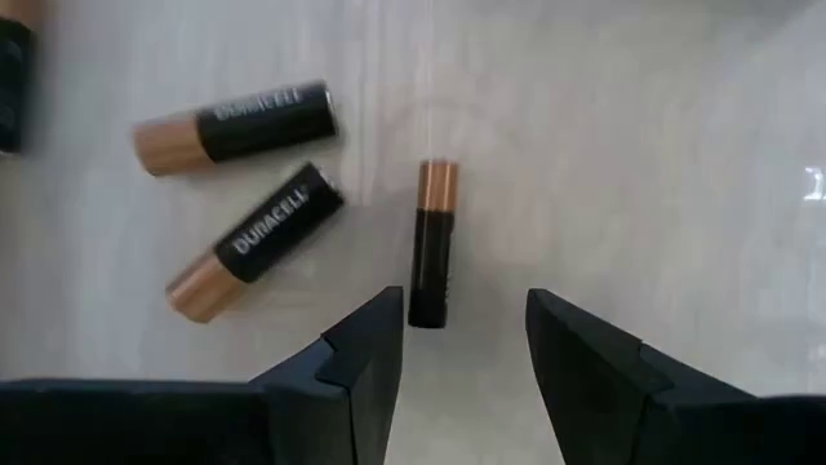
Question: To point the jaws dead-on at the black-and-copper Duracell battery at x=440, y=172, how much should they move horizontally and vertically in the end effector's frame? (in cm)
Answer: Left: 0.4 centimeters, then up: 3.4 centimeters.

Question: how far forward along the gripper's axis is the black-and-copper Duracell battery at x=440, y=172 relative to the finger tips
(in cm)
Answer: 1.1 centimeters.

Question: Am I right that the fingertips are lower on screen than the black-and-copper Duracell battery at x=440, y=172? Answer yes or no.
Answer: Yes.

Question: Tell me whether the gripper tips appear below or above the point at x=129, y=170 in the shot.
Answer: Below.

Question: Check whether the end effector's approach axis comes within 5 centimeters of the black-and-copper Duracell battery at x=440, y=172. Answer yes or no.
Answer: yes

